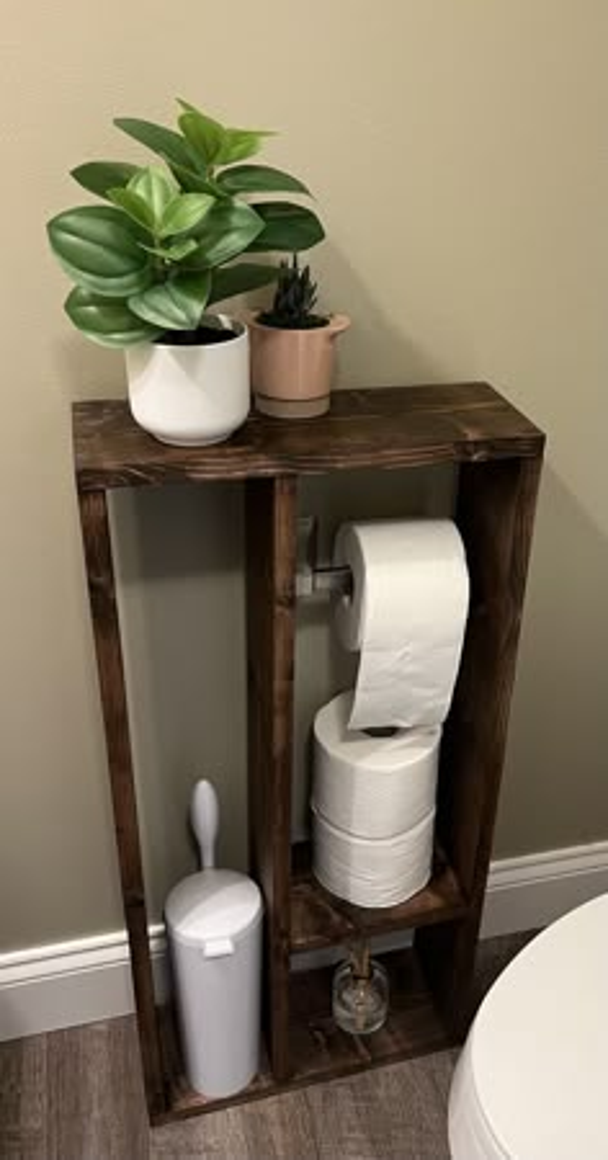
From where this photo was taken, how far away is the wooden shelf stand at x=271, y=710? Maybe 1.38 m.
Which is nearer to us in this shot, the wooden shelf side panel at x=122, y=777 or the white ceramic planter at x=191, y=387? The closer one is the white ceramic planter.
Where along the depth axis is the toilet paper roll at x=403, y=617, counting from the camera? Somewhere near 1.35 m.
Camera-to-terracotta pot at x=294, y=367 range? Somewhere near 1.29 m.
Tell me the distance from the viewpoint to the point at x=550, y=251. The point at x=550, y=251 sits about 1.40 m away.
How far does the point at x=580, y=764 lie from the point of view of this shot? The depth is 1.78 m.
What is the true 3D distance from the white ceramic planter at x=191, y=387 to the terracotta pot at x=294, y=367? Around 0.12 m, point to point.
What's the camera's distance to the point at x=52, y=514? It's roughly 1.41 m from the lens.
